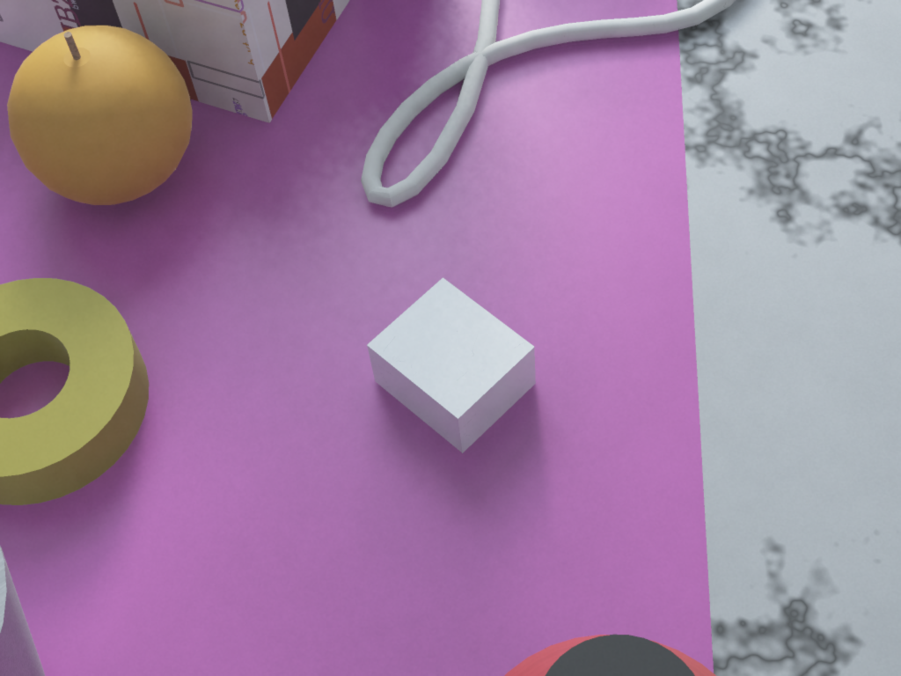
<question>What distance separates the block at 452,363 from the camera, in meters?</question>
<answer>0.417 m or so.</answer>
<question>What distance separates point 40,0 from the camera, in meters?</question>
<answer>0.499 m or so.</answer>
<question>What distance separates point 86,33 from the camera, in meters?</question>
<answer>0.457 m or so.</answer>
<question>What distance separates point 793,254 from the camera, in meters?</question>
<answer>0.455 m or so.</answer>
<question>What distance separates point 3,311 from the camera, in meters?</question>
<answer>0.442 m or so.</answer>
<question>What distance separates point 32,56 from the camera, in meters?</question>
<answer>0.457 m or so.</answer>
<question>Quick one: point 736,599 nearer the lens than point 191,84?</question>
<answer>yep</answer>
